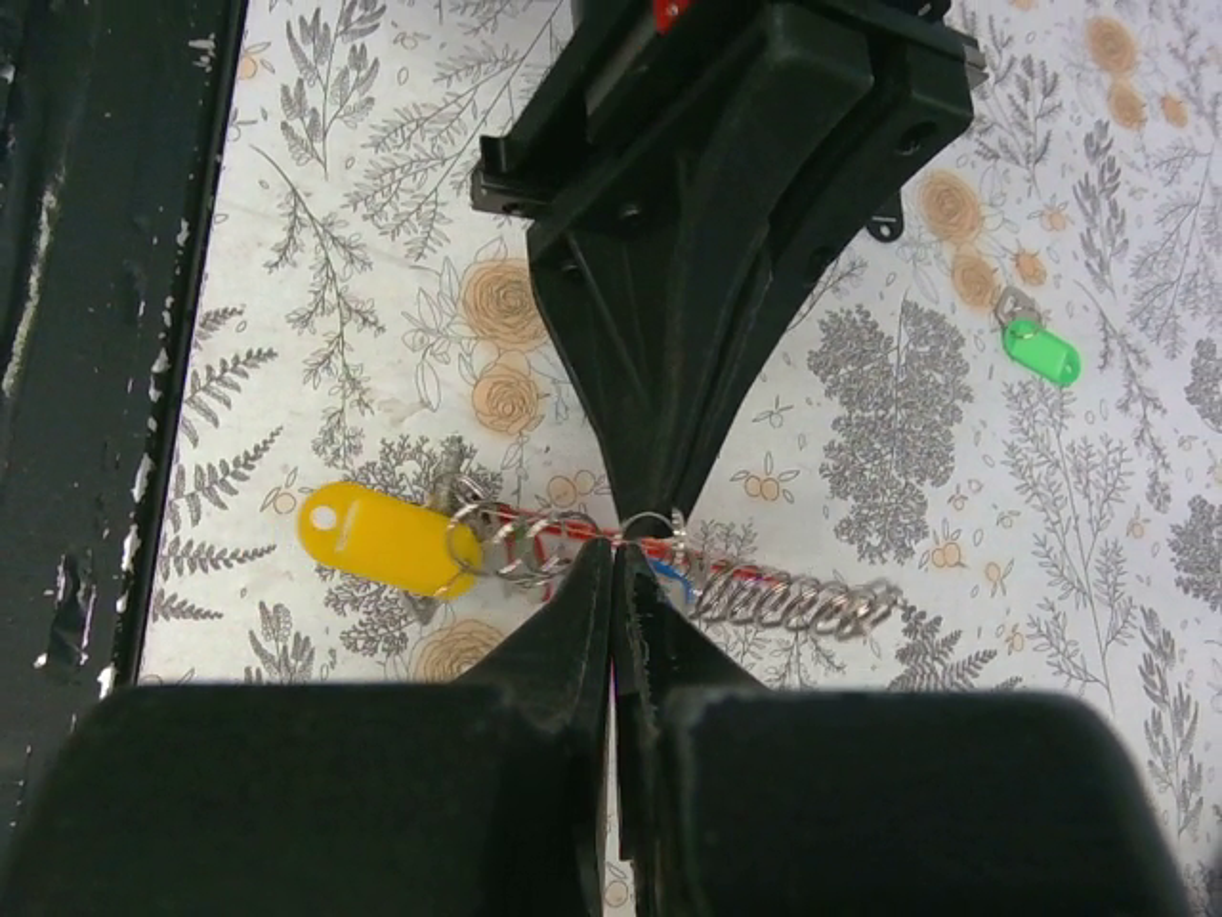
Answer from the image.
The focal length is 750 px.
Operator: Grasp planning: width of the yellow tag?
Robot: 0.021 m.
Operator: What is the longest dimension of the yellow tag?
Robot: 0.041 m.
Operator: Say how far the green key at pixel (1028, 342) is from the yellow tag at pixel (375, 535).
Robot: 0.335 m.
Operator: What depth would a depth sensor at the camera report for the green key?
Robot: 0.373 m.
